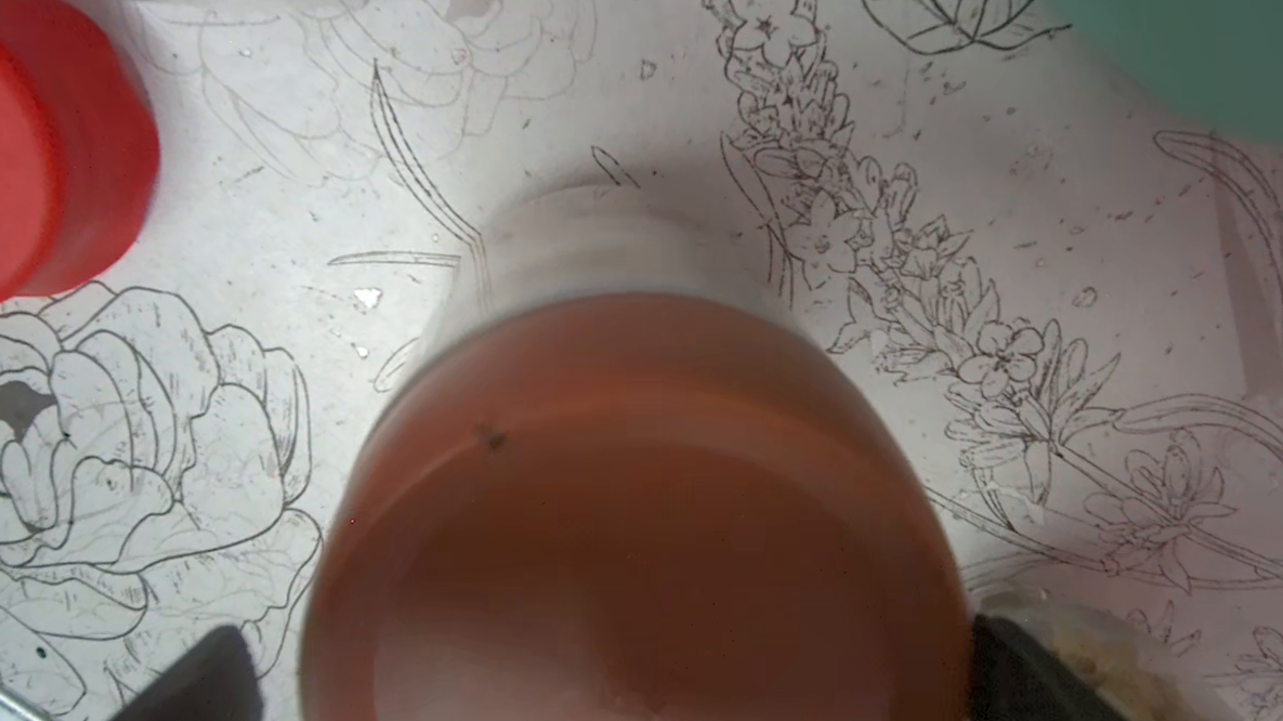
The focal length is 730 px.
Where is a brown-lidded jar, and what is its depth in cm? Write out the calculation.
Pixel: (635, 610)
Edges: (322, 555), (952, 555)
Span in the image = 952 - 322 = 630 px
True span ≈ 7.2 cm
Depth = focal length * true span / span in the image = 730 * 7.2 / 630 = 8.3 cm
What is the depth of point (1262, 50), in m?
0.131
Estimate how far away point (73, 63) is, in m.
0.160
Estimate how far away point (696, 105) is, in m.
0.184
